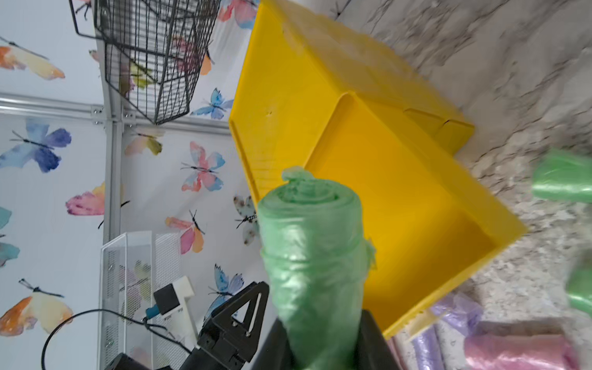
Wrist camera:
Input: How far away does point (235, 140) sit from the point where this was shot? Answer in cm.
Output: 38.6 centimeters
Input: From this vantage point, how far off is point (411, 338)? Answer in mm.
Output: 363 millimeters
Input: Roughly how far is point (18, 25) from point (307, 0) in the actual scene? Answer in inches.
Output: 19.5 inches
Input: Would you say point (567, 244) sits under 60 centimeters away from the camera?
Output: yes
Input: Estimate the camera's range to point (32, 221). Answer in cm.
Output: 60.3 centimeters
